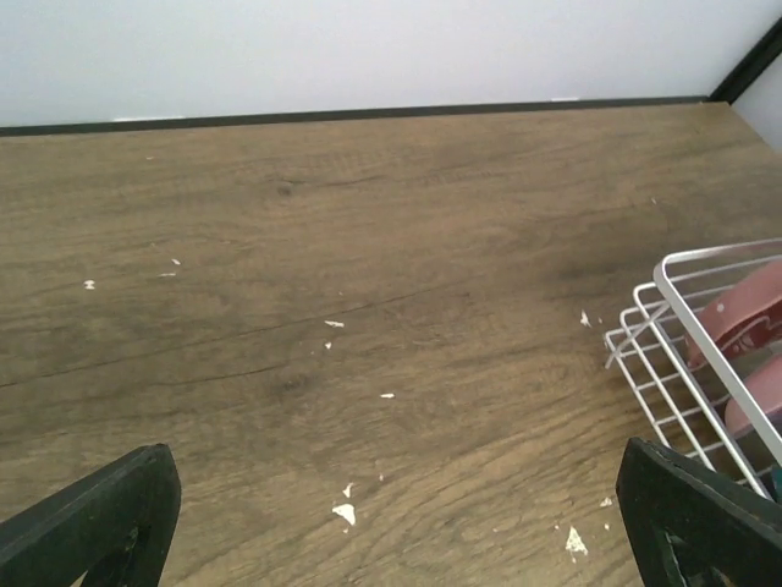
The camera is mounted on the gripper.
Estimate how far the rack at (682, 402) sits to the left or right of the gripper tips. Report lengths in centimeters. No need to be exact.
25 cm to the right
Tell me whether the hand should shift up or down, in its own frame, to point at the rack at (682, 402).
down
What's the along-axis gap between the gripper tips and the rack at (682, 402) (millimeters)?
268 mm
